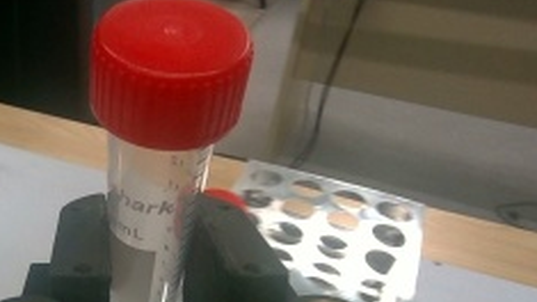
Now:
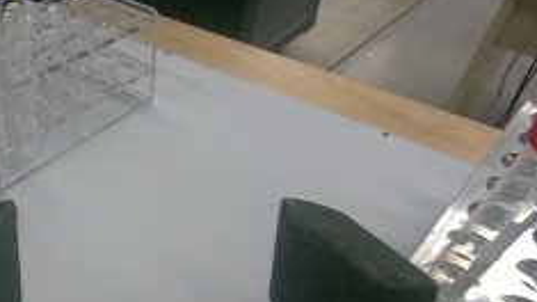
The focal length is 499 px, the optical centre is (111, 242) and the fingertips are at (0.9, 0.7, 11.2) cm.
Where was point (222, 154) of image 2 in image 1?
[24, 233]
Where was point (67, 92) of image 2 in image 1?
out of view
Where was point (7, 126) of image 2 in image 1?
out of view
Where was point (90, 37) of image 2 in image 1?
out of view
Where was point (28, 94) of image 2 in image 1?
out of view
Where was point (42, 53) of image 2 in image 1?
out of view
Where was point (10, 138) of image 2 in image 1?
out of view
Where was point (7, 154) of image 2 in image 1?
out of view
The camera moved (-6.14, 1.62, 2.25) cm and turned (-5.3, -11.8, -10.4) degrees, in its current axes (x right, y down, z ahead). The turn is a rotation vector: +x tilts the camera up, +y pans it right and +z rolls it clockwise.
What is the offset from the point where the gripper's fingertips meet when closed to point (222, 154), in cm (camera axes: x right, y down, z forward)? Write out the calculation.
Match in image 1: (24, 233)
Lens distortion: small
Without the rotation = (24, 233) rotated by (5.3, 11.8, 10.4) degrees = (134, 181)
Parallax in x = 134 - 222 = -88 px
Pixels from centre = 134 - 111 = 23 px
Depth = (focal length * move right - pixels from centre * move ahead) / parallax = (499 * (-6.14) - 23 * 2.25) / (-88) = (-3063.86 - 51.75) / (-88) = -3115.61 / (-88) = 35.4 cm
Right of the camera = (x - centre x) * depth / focal length = (222 - 111) * 35.4 / 499 = 7.9 cm
Down from the camera = (y - centre y) * depth / focal length = (154 - 242) * 35.4 / 499 = -6.2 cm
Offset = (right, down, depth) - fingertips = (7.9, -6.2, 35.4) - (0.9, 0.7, 11.2) = (7.0, -6.9, 24.2) cm
Is that point where the fingertips would close? no
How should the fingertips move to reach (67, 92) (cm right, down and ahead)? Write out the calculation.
Match in image 1: out of view, so can't triangulate
Depth: about 35.2 cm
Right of the camera = (x - centre x) * depth / focal length = (67 - 111) * 35.2 / 499 = -3.1 cm
Down from the camera = (y - centre y) * depth / focal length = (92 - 242) * 35.2 / 499 = -10.6 cm
Offset = (right, down, depth) - fingertips = (-3.1, -10.6, 35.2) - (0.9, 0.7, 11.2) = (-4.0, -11.3, 24.0) cm
Is that point where the fingertips would close? no
